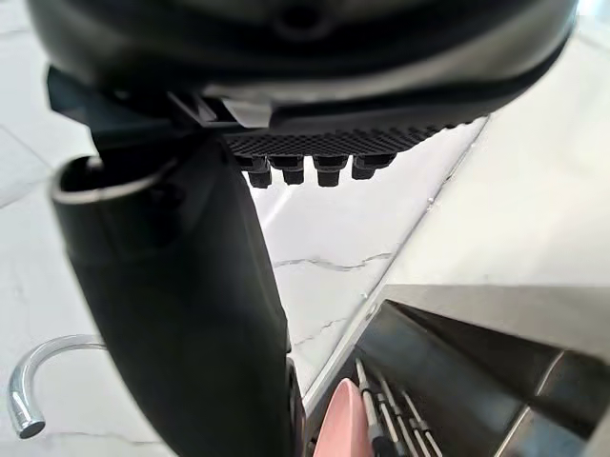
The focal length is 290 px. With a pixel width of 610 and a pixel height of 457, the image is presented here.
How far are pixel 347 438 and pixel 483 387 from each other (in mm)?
102

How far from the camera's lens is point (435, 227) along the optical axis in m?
0.500

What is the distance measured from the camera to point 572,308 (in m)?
0.121

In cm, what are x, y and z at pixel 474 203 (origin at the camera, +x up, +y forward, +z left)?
(5.4, 49.1, -28.4)

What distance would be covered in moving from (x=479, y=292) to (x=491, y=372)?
0.049m

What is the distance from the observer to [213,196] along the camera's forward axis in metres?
0.056

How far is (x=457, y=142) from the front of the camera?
533 mm

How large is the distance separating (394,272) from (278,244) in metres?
0.216

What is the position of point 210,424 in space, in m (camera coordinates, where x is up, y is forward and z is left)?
(-0.041, 0.062, 0.021)

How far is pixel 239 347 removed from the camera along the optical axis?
0.063 metres

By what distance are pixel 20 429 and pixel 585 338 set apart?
1.377 feet

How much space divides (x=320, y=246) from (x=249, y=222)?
0.469 metres

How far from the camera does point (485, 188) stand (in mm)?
491

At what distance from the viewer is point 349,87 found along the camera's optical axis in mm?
50

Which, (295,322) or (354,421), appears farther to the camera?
(295,322)

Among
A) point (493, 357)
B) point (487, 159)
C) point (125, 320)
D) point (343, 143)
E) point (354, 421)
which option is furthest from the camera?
point (487, 159)

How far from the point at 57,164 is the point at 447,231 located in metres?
0.688

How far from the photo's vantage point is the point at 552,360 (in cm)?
8.9

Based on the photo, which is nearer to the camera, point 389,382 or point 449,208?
point 389,382

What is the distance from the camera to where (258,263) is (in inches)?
2.70

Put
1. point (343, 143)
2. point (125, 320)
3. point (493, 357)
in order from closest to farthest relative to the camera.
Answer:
point (125, 320) < point (343, 143) < point (493, 357)

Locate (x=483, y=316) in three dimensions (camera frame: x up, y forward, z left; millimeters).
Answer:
(-35, 123, -75)
